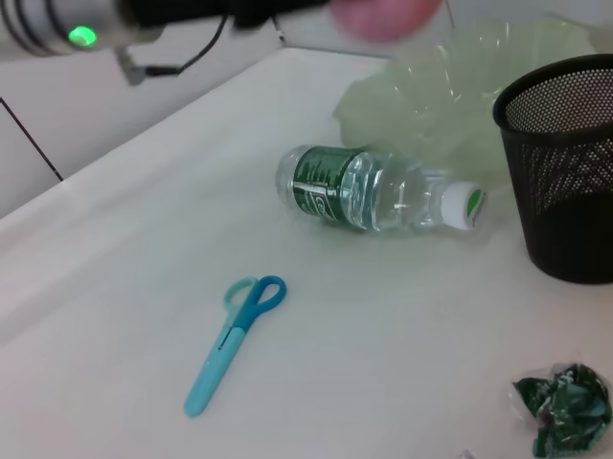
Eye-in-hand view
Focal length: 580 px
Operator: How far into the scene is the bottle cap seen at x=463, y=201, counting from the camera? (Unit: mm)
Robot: 374 mm
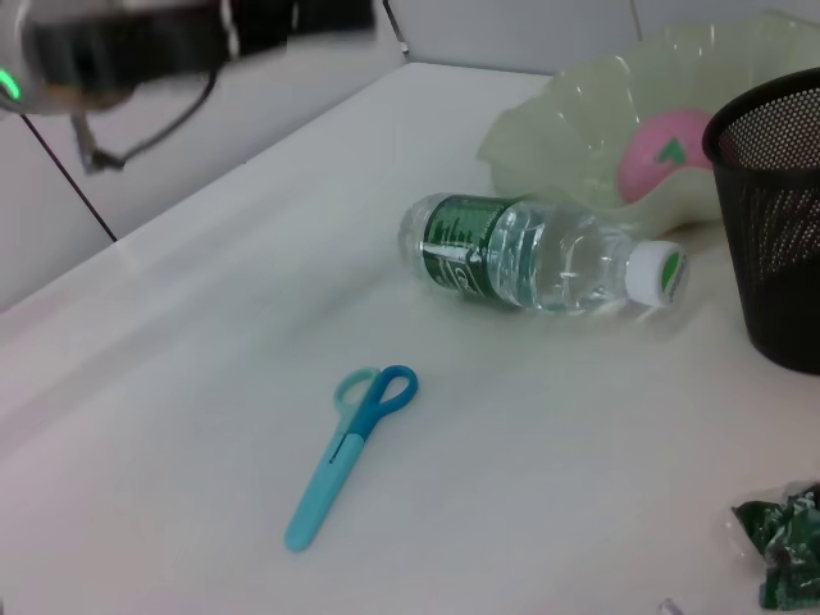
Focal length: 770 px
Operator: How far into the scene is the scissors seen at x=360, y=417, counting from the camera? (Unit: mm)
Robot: 425 mm
